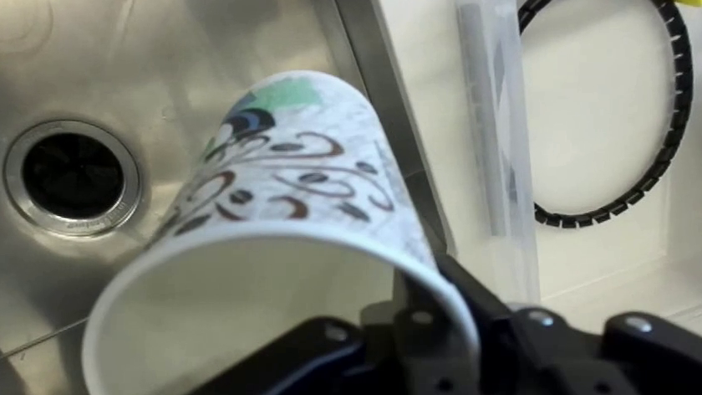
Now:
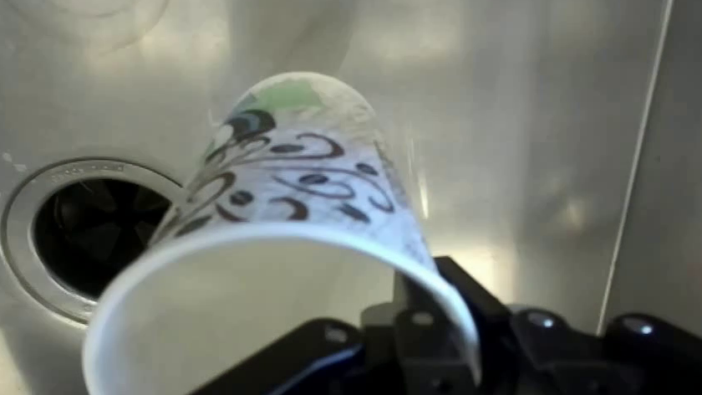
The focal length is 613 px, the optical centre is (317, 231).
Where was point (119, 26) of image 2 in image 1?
[33, 41]
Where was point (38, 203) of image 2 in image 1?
[21, 162]
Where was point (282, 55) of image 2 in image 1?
[124, 33]
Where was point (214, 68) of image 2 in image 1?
[91, 50]
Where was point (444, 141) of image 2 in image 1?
[234, 56]
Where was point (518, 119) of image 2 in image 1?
[269, 31]
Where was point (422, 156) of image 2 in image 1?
[226, 69]
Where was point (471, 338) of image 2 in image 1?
on the gripper
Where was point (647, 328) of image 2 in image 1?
on the gripper
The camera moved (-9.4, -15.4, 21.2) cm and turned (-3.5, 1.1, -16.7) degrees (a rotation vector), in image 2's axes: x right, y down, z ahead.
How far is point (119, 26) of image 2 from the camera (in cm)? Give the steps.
In image 1: (33, 41)
Lens distortion: small
With the camera's turn undone = (33, 41) rotated by (3.5, -1.1, 16.7) degrees = (86, -81)
Disparity in y = -81 - 26 = -107 px
Pixels from centre = -81 - 231 = -312 px
Depth = (focal length · move down - pixels from centre · move ahead) / disparity = (613 · (-15.4) - (-312) · 21.2) / (-107) = (-9440.2 - (-6614.4)) / (-107) = -2825.8 / (-107) = 26.4 cm
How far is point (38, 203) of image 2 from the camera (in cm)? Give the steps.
In image 1: (21, 162)
Lens distortion: small
With the camera's turn undone = (21, 162) rotated by (3.5, -1.1, 16.7) degrees = (41, 37)
Disparity in y = 37 - 203 = -166 px
Pixels from centre = 37 - 231 = -194 px
Depth = (focal length · move down - pixels from centre · move ahead) / disparity = (613 · (-15.4) - (-194) · 21.2) / (-166) = (-9440.2 - (-4112.8)) / (-166) = -5327.4 / (-166) = 32.1 cm
